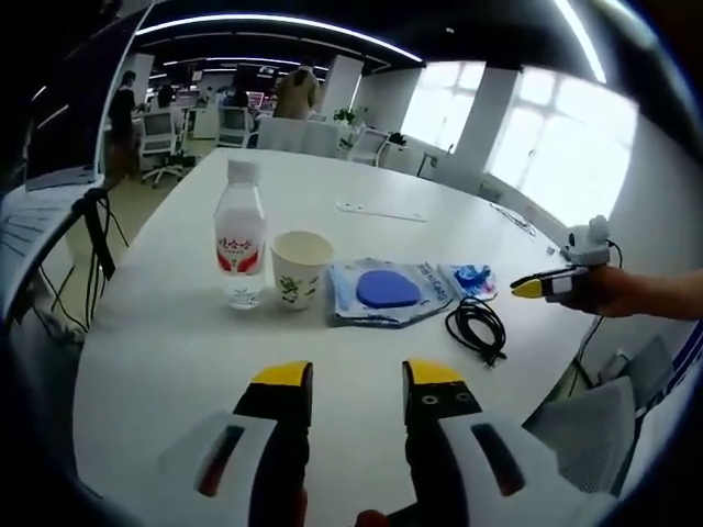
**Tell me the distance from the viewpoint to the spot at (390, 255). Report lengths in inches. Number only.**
17.9

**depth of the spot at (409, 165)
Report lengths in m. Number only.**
3.474

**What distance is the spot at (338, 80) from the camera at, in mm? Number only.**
4495

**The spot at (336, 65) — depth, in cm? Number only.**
420.5

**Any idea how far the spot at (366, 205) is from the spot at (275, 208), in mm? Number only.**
260

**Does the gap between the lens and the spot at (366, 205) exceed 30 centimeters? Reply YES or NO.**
YES.

